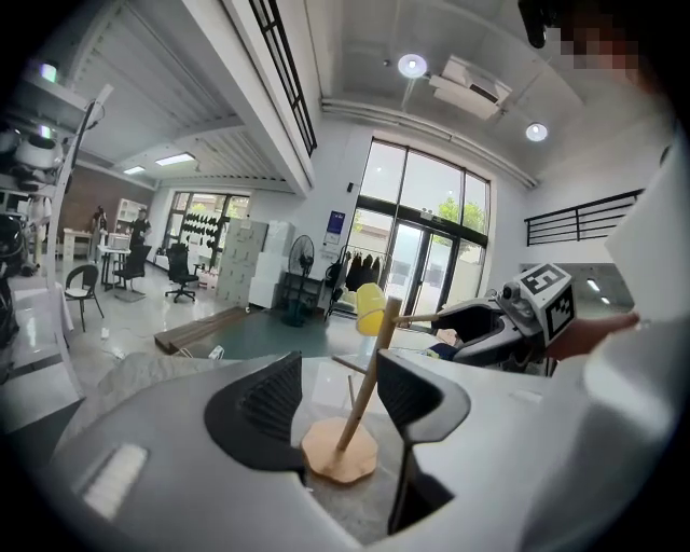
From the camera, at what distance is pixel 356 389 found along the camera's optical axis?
0.445 m

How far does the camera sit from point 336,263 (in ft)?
10.674

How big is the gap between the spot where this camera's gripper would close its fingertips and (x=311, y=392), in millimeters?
414

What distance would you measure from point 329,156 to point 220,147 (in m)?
2.270

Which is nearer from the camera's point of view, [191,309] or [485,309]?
[485,309]

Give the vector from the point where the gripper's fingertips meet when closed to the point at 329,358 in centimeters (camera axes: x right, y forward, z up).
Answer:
(-4.7, 49.2, -29.2)

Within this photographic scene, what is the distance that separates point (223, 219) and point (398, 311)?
4.763 metres

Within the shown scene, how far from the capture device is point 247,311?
2.661 m

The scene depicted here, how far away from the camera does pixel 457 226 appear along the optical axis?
3.396 m

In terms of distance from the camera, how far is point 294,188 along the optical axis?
2.896 metres

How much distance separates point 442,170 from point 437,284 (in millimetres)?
2975

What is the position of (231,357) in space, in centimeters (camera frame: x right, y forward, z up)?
(-103.4, 128.6, -82.2)

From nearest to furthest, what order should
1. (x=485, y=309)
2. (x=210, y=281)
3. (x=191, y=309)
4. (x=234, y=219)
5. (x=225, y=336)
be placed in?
(x=485, y=309)
(x=225, y=336)
(x=191, y=309)
(x=234, y=219)
(x=210, y=281)

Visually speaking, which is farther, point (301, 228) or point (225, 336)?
point (301, 228)

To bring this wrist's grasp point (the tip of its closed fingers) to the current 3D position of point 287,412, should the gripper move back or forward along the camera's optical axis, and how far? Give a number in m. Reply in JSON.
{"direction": "back", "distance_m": 0.042}

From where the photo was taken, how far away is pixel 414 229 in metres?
3.534

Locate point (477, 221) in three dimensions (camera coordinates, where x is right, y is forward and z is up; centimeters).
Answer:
(360.3, 339.7, 132.3)

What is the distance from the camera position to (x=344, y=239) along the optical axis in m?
3.284

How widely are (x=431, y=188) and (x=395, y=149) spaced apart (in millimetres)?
1375

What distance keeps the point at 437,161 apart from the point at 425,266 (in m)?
2.886

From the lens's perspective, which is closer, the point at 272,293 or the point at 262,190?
the point at 272,293

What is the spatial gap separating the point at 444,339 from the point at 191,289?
19.108 ft

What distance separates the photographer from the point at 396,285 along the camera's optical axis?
11.757 feet

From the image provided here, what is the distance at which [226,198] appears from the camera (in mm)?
3545

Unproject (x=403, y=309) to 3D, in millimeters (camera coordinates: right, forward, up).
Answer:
(1505, 3584, -886)

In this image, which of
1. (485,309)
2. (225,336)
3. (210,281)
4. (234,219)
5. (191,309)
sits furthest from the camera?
(210,281)

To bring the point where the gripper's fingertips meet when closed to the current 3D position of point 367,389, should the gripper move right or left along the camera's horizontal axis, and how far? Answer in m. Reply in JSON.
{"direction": "right", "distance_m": 0.036}
